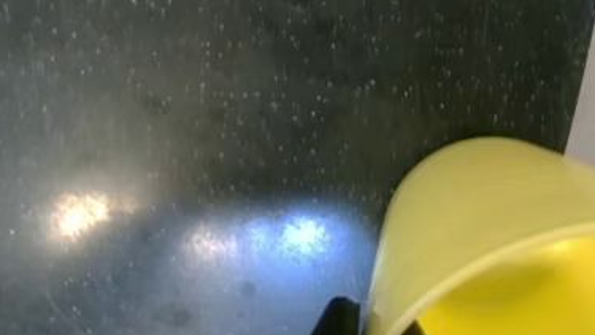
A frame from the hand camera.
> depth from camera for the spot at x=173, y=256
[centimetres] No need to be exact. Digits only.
15
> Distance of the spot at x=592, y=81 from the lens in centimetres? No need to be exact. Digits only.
14
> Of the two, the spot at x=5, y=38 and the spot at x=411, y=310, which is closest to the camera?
spot at x=411, y=310
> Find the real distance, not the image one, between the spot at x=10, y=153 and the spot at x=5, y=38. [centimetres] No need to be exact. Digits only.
3
